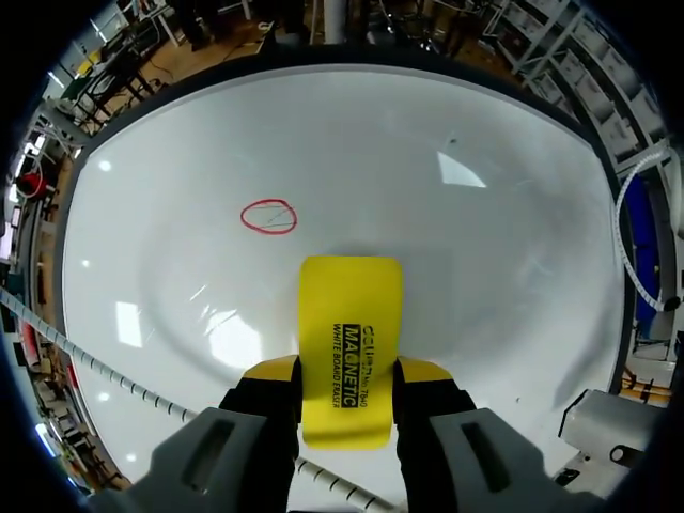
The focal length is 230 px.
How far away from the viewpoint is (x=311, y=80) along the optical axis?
0.15 meters

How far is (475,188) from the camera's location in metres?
0.14

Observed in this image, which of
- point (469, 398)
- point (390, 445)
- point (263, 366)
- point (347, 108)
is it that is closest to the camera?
point (469, 398)

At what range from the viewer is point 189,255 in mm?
129

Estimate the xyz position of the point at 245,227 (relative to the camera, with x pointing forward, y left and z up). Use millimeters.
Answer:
(132, 65, 22)

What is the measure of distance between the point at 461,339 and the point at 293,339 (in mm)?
107

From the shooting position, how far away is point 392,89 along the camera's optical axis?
0.15m

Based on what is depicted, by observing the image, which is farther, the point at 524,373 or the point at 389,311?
the point at 524,373

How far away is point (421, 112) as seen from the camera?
14.7cm

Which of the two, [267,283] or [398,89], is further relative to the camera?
[398,89]

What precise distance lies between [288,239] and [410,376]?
100mm

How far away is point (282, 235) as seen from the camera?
0.13m

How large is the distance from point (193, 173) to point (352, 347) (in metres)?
0.17

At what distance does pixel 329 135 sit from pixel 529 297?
196 mm

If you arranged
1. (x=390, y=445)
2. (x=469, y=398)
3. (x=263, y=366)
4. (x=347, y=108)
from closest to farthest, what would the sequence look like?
(x=469, y=398)
(x=263, y=366)
(x=390, y=445)
(x=347, y=108)

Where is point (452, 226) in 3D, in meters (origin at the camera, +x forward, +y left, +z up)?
(0.137, -0.069, 0.024)

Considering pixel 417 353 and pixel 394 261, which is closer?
pixel 394 261

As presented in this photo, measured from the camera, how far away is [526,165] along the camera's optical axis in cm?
14.6

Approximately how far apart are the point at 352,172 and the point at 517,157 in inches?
6.24

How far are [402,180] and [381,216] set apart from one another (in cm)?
3.0

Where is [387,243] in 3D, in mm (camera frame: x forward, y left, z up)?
(134, -24, 11)

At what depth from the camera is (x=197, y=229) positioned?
0.13 meters

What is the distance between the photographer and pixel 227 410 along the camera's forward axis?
0.169ft
